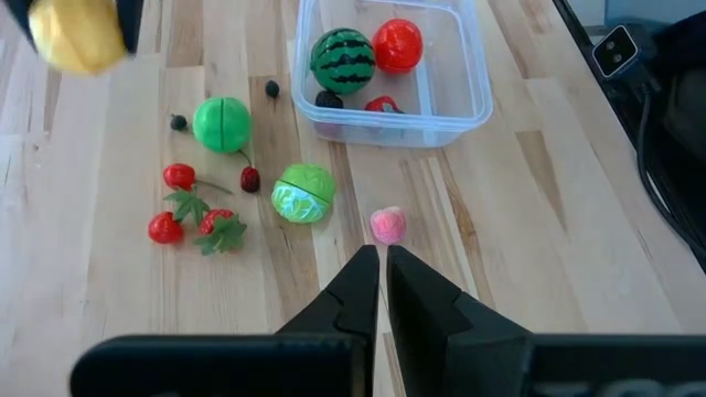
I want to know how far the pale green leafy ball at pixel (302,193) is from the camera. 11.2 inches.
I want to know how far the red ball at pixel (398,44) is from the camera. 13.7 inches.
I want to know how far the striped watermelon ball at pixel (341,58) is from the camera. 13.0 inches.
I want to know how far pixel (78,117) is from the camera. 12.9 inches.
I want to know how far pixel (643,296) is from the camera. 12.8 inches.
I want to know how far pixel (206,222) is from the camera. 11.2 inches.
